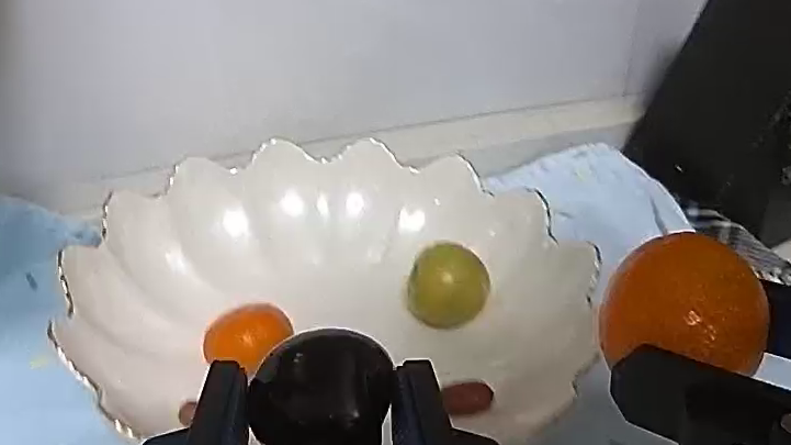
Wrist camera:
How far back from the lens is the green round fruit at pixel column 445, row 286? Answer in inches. around 14.6 inches
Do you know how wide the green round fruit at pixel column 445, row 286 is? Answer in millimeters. around 47 millimeters
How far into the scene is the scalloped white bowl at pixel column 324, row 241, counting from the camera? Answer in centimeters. around 44.8 centimeters
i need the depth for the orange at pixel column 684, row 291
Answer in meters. around 0.135 meters
